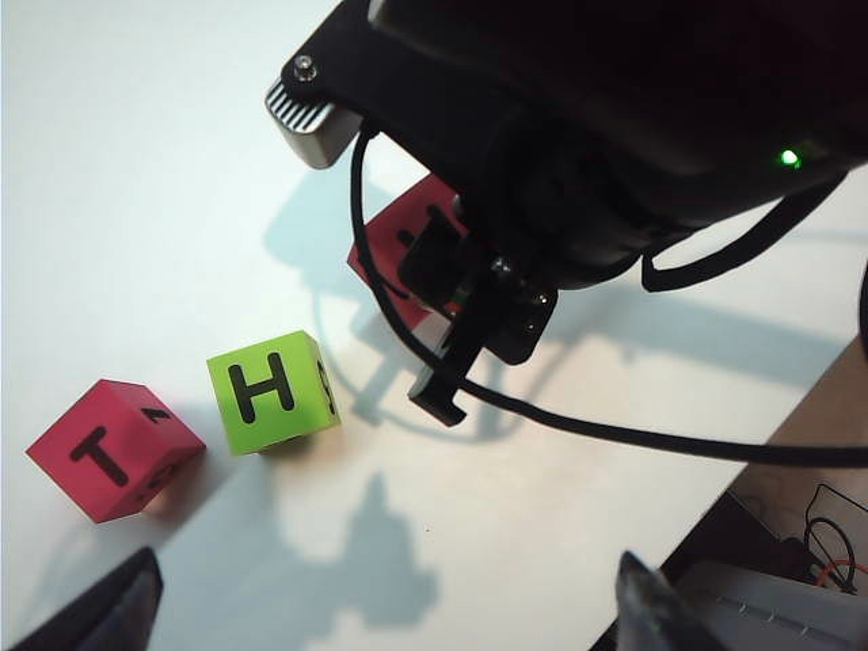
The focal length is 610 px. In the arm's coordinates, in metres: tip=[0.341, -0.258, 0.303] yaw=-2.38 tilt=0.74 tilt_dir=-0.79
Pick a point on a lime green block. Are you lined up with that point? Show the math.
Lime green block: at (273, 392)
Spot straight below the gripper: (431, 498)
Offset right in the picture: about -0.080 m
Offset up in the picture: about 0.053 m
Picture right, in the arm's axes = (cos(yaw), sin(yaw)) = (cos(-2.38), sin(-2.38)) = (-0.724, -0.690)
Picture up, in the arm's axes = (-sin(yaw), cos(yaw)) = (0.690, -0.724)
Move = offset right * picture right + offset up * picture up = -0.080 * (-0.724, -0.690) + 0.053 * (0.690, -0.724) = (0.094, 0.017) m
Target = tip + move = (0.341, -0.258) + (0.094, 0.017) = (0.435, -0.241) m
Length of the move = sqrt(0.094^2 + 0.017^2) = 0.096 m
Lined up (within 0.02 m)? 0.096 >= 0.02, so no
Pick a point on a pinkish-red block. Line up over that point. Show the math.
Pinkish-red block: at (115, 448)
Spot straight below the gripper: (431, 498)
Offset right in the picture: about -0.154 m
Offset up in the picture: about 0.023 m
Picture right, in the arm's axes = (cos(yaw), sin(yaw)) = (cos(-2.38), sin(-2.38)) = (-0.724, -0.690)
Picture up, in the arm's axes = (-sin(yaw), cos(yaw)) = (0.690, -0.724)
Move = offset right * picture right + offset up * picture up = -0.154 * (-0.724, -0.690) + 0.023 * (0.690, -0.724) = (0.127, 0.090) m
Target = tip + move = (0.341, -0.258) + (0.127, 0.090) = (0.468, -0.168) m
Length of the move = sqrt(0.127^2 + 0.090^2) = 0.156 m
Lined up before moving (within 0.02 m)? 0.156 >= 0.02, so no
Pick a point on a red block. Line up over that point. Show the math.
Red block: at (404, 216)
Spot straight below the gripper: (431, 498)
Offset right in the picture: about -0.014 m
Offset up in the picture: about 0.131 m
Picture right, in the arm's axes = (cos(yaw), sin(yaw)) = (cos(-2.38), sin(-2.38)) = (-0.724, -0.690)
Picture up, in the arm's axes = (-sin(yaw), cos(yaw)) = (0.690, -0.724)
Move = offset right * picture right + offset up * picture up = -0.014 * (-0.724, -0.690) + 0.131 * (0.690, -0.724) = (0.101, -0.085) m
Target = tip + move = (0.341, -0.258) + (0.101, -0.085) = (0.442, -0.343) m
Length of the move = sqrt(0.101^2 + (-0.085)^2) = 0.132 m
Lined up before moving (within 0.02 m)? 0.132 >= 0.02, so no
